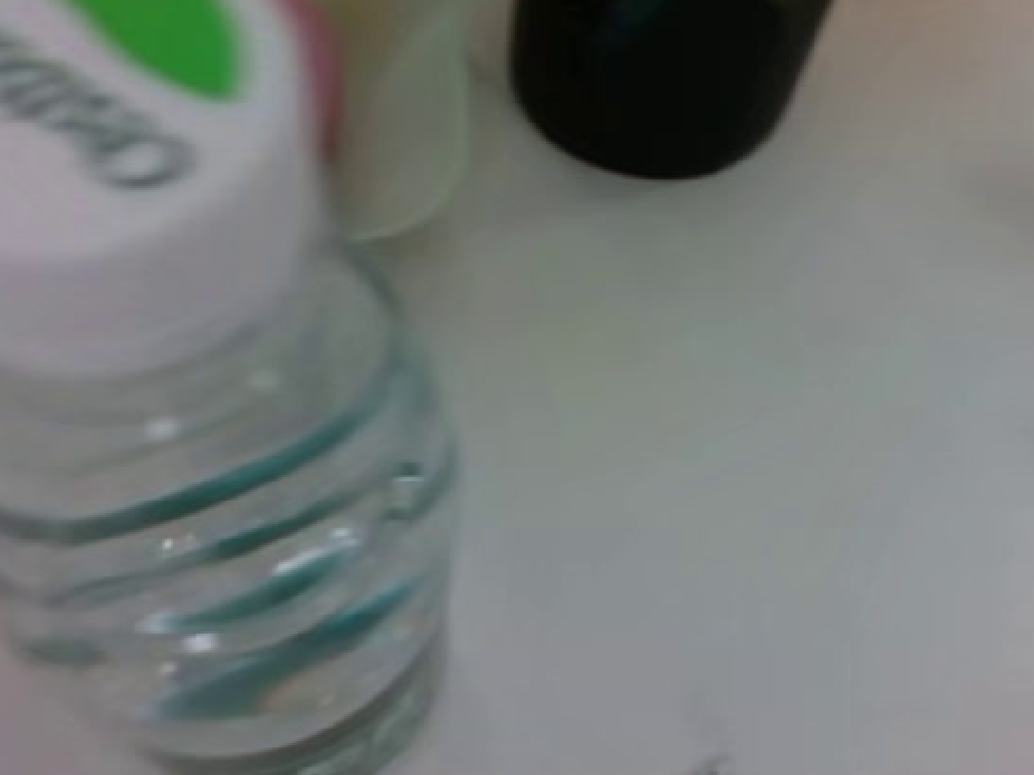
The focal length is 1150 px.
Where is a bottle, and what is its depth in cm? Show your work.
Position in the image: (664, 33)
Endpoints: (514, 49), (808, 49)
Size in pixels = 808 - 514 = 294 px
Actual size ≈ 7.2 cm
Depth = focal length * actual size / size in pixels = 1150 * 7.2 / 294 = 28.2 cm
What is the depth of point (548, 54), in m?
0.278
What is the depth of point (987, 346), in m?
0.285
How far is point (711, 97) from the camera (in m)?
0.279
